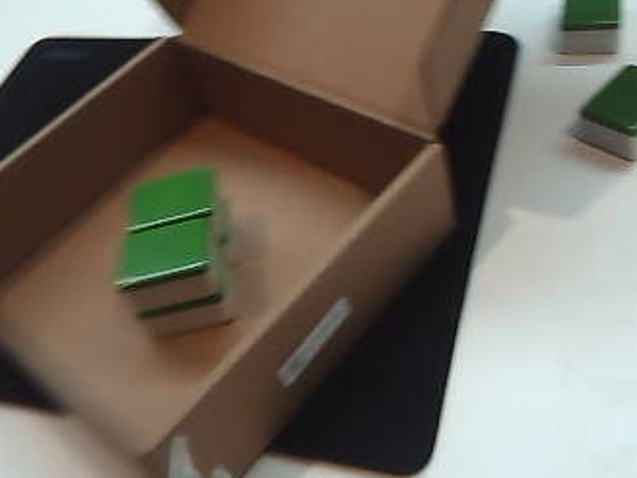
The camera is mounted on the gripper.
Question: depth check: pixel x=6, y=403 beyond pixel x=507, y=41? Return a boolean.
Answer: False

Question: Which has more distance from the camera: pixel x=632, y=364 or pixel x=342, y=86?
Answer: It would be pixel x=342, y=86.

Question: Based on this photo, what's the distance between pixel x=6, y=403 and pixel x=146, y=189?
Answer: I'd say 12.4 cm.

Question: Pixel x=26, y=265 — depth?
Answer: 49.3 cm, roughly.

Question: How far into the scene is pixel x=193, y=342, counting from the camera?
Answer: That's 43.3 cm.

